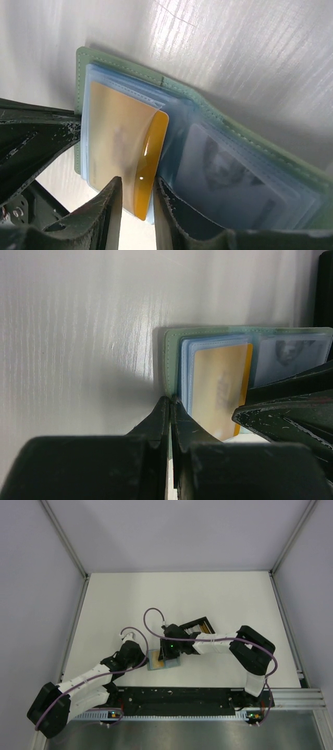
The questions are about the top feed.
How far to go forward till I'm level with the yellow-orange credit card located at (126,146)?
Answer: 12 millimetres
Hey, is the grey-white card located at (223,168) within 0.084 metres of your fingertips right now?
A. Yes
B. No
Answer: A.
